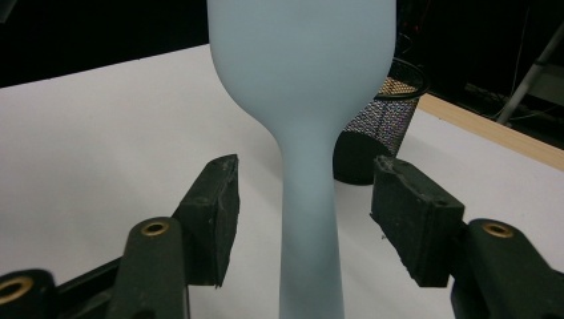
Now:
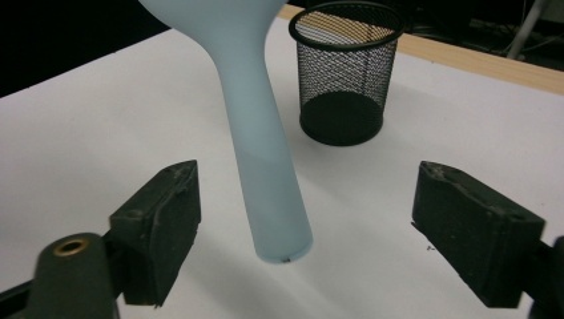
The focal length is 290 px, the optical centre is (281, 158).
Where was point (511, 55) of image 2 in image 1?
[500, 121]
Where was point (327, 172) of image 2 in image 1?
[338, 208]
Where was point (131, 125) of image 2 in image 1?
[148, 134]
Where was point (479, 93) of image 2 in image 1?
[481, 154]
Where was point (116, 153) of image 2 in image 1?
[131, 159]
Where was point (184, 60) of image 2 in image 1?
[205, 80]
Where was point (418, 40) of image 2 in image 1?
[428, 97]
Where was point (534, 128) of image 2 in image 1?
[530, 194]
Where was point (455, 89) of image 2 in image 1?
[460, 147]
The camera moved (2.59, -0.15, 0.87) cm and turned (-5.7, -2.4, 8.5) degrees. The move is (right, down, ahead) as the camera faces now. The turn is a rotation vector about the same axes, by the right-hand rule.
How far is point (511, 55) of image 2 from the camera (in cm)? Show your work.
Match in image 1: (500, 121)
Lens distortion: small
With the camera's turn undone = (500, 121) rotated by (5.7, 2.4, -8.5) degrees = (515, 54)
Parallax in x = 515 − 511 = 4 px, too small to triangulate
Depth by eye ≈ 131.2 cm
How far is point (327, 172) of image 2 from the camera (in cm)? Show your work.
Match in image 1: (338, 208)
Lens distortion: small
With the camera's turn undone = (338, 208) rotated by (5.7, 2.4, -8.5) degrees = (355, 169)
Parallax in x = 355 − 327 = 28 px
Pixels from centre = 355 − 281 = 74 px
Depth = (focal length × move right − pixels from centre × move ahead) ÷ parallax = (290 × 2.59 − 74 × 0.87) ÷ 28 = (751.1 − 64.38) ÷ 28 = 686.72 ÷ 28 = 24.5 cm
